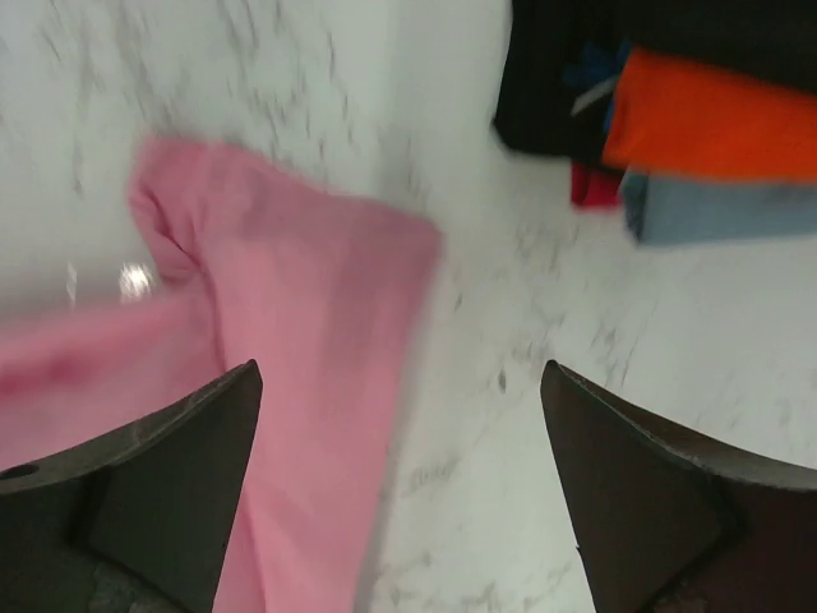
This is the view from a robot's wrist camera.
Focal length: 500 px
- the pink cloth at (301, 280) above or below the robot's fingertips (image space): above
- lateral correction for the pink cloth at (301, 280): left
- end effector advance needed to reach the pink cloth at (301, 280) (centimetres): 10.8
